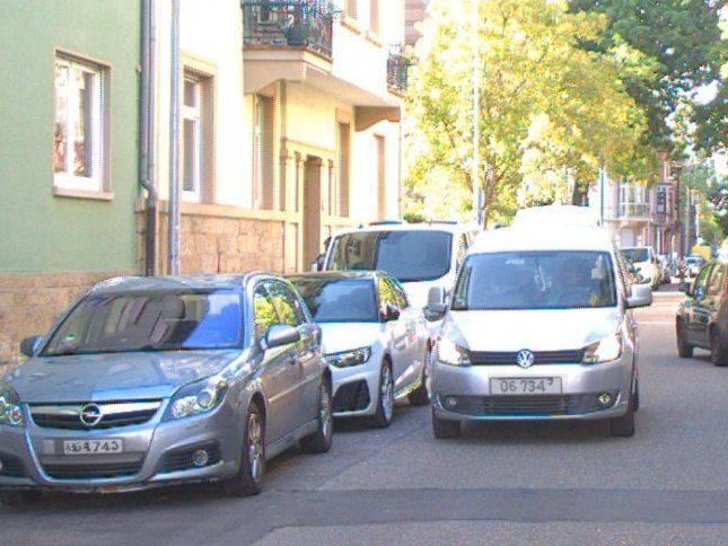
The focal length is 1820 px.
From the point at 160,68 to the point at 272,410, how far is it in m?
13.1

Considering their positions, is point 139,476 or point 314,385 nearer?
point 139,476

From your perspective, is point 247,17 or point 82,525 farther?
point 247,17

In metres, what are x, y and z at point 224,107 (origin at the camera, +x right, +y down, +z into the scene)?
(-2.12, -2.41, 28.03)

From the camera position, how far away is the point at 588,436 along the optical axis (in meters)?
15.6

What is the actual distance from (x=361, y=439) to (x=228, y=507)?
4315 millimetres

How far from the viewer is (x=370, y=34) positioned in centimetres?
3384

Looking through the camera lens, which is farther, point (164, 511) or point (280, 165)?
point (280, 165)

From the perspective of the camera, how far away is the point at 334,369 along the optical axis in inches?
600

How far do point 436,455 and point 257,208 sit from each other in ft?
52.1

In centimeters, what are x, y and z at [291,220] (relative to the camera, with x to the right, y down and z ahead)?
(-125, -87, 3194)

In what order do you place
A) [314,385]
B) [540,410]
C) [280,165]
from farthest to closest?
[280,165] > [540,410] > [314,385]

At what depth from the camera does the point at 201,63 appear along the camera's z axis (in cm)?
2678

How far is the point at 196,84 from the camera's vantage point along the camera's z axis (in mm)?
27561

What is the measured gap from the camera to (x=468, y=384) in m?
15.4

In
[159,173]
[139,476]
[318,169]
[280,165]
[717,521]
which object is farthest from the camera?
[318,169]

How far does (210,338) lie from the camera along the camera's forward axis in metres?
12.5

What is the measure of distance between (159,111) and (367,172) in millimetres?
14384

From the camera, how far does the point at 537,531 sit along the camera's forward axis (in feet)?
33.3

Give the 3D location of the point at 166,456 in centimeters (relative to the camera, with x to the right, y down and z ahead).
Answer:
(-123, 108, 1149)

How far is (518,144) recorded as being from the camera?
59259mm

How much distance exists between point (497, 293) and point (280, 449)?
528cm

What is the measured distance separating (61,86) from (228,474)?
10.7m
